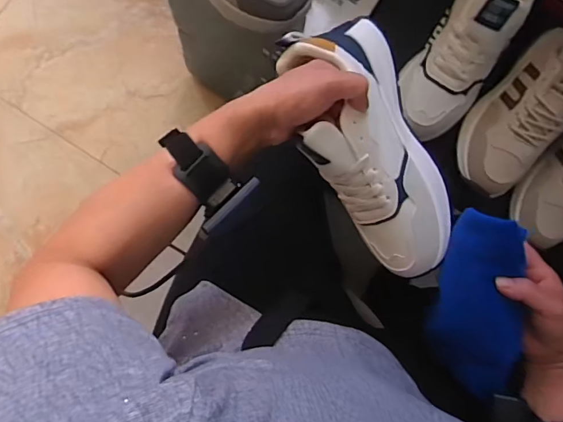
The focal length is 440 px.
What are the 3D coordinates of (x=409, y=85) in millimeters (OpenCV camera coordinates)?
(171, -167, 589)

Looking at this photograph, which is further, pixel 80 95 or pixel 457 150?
pixel 80 95

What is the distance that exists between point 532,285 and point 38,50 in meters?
1.16

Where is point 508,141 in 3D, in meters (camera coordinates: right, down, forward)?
(0.290, -0.088, 0.562)

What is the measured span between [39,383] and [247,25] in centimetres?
55.3

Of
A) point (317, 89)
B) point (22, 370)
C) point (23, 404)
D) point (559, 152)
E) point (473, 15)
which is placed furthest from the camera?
point (559, 152)

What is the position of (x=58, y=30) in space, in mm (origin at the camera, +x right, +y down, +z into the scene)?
(-546, -442, 1084)

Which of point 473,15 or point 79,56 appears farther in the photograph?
point 79,56

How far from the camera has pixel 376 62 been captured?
0.45 meters

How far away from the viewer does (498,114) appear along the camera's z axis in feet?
1.92

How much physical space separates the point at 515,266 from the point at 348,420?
10.34 inches

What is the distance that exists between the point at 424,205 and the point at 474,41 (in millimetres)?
251

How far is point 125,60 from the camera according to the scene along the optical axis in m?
1.09

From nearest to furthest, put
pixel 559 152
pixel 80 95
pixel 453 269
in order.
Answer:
pixel 453 269 < pixel 559 152 < pixel 80 95

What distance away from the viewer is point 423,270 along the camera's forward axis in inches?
17.34

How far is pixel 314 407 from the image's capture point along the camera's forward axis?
0.23 meters

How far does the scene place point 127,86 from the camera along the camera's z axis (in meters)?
1.09

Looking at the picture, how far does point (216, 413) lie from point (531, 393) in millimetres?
370

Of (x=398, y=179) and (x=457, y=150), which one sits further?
(x=457, y=150)

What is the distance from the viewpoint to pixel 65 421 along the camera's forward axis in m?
0.17

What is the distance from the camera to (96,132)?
1.06 meters

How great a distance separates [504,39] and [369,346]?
41.2 cm

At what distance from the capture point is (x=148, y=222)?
347 mm
